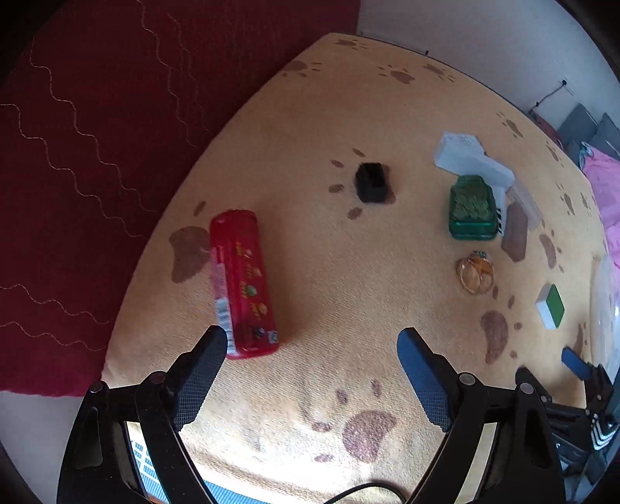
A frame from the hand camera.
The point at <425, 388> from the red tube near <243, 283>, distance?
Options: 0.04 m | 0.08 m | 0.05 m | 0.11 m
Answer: 0.11 m
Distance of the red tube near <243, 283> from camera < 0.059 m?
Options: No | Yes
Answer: No
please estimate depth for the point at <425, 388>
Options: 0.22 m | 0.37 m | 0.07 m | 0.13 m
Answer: 0.07 m
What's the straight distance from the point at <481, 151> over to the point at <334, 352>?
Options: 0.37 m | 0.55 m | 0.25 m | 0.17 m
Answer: 0.25 m
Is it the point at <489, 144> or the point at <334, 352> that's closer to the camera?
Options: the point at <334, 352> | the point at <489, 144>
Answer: the point at <334, 352>
